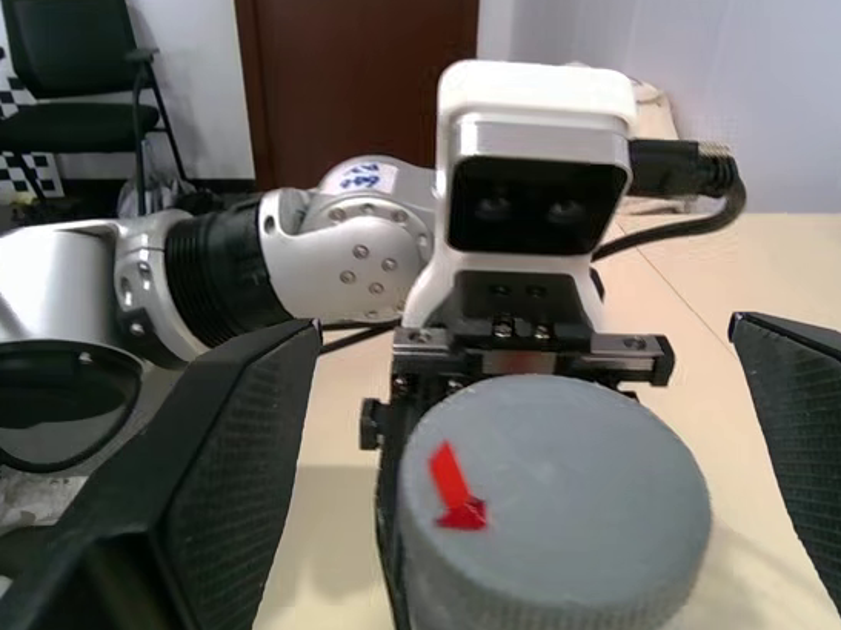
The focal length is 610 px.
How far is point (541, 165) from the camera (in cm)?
13.5
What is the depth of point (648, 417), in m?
0.097
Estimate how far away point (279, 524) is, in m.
0.081
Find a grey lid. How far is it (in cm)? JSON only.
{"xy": [586, 557], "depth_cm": 7.3}
